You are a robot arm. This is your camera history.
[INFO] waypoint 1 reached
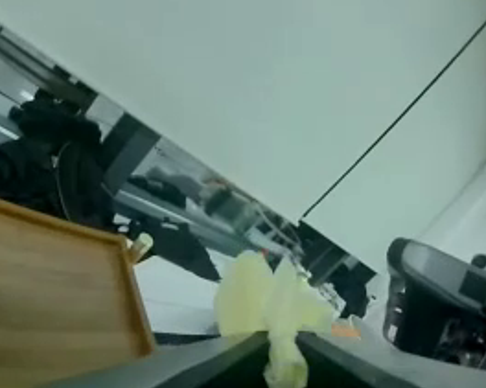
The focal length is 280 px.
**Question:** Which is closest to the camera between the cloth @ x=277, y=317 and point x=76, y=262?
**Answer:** the cloth @ x=277, y=317

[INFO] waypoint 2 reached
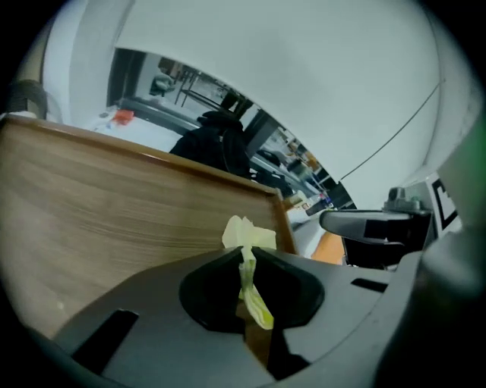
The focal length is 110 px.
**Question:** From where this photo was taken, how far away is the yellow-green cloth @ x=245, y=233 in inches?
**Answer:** 4.8 in

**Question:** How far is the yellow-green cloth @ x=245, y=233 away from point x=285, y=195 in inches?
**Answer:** 30.8 in

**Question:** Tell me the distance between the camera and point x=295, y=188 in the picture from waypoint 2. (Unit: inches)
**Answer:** 42.2 in

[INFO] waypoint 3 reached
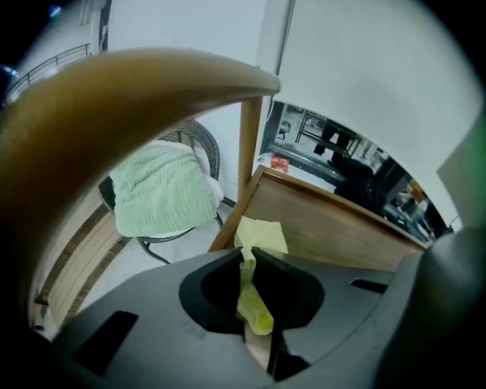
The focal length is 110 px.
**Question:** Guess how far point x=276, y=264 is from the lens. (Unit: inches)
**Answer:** 2.7 in

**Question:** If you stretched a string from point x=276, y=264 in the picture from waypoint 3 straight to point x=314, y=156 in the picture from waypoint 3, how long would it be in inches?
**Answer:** 38.5 in

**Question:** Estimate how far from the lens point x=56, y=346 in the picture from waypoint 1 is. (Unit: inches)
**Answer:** 9.5 in

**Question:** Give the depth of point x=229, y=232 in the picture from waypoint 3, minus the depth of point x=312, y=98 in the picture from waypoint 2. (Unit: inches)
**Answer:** -11.2 in

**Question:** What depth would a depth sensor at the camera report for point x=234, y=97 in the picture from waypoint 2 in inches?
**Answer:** 45.2 in

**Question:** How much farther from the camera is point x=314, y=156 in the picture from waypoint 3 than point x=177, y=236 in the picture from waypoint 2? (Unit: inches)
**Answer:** 28.2 in

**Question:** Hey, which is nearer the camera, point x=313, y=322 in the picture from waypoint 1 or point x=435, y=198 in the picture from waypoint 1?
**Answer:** point x=313, y=322 in the picture from waypoint 1

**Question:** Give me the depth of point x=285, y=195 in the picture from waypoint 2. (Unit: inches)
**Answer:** 33.1 in

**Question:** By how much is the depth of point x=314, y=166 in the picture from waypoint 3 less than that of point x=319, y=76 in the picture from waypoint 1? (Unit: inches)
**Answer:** 8.6 in

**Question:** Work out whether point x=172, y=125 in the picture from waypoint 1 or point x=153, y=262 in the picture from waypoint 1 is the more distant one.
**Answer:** point x=153, y=262 in the picture from waypoint 1

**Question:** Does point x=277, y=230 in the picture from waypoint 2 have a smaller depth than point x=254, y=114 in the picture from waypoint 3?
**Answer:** no

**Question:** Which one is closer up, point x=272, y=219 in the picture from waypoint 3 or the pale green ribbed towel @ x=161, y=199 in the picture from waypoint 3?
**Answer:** point x=272, y=219 in the picture from waypoint 3

